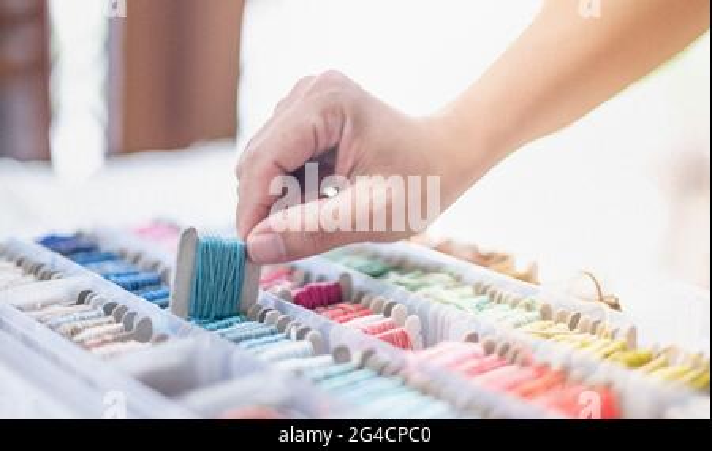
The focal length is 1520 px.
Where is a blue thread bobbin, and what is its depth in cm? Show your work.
Location: (212, 277)
Edge pixels: (182, 233), (238, 314)
Size in pixels = √((238 - 182)² + (314 - 233)²) = 98 px
Physical size ≈ 4.1 cm
Distance from the camera = focal length · physical size / size in pixels = 1520 · 4.1 / 98 = 63.6 cm
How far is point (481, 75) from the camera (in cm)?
69.2
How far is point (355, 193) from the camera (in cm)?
66.4
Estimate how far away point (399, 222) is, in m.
0.688
